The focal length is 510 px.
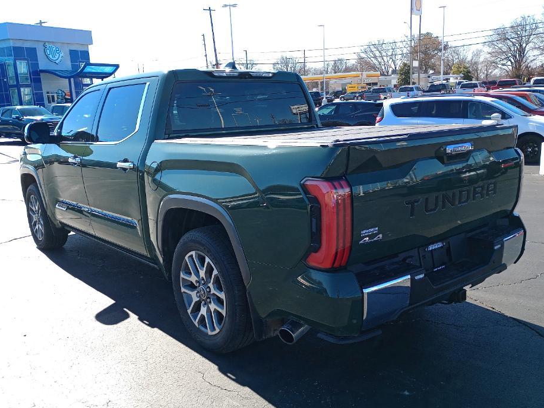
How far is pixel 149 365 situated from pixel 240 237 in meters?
1.24

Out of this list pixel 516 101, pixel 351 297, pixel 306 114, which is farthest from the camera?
pixel 516 101

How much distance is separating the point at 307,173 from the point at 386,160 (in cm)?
46

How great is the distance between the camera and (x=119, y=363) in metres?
3.61

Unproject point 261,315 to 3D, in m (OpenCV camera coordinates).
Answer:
(-0.06, 0.68, 3.10)

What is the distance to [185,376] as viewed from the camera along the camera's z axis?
341cm

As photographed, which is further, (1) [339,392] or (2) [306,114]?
(2) [306,114]

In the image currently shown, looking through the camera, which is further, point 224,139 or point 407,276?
point 224,139

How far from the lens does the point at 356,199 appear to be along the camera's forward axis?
8.66 ft

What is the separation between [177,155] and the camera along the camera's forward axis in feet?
11.8

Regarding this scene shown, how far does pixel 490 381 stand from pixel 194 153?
2.42m

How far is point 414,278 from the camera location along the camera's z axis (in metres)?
2.87

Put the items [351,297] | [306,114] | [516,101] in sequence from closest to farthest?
[351,297], [306,114], [516,101]

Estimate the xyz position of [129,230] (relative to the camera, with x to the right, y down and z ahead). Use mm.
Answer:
(-1213, 222, 4316)

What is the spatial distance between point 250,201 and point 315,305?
72 cm

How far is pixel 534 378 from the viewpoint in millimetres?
3219

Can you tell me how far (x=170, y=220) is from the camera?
380 cm

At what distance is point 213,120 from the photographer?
14.6ft

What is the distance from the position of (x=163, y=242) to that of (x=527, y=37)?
8444 cm

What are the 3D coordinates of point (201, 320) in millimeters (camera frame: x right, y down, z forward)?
(-519, 858, 3737)

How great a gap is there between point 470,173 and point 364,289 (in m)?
1.21

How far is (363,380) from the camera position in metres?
3.27
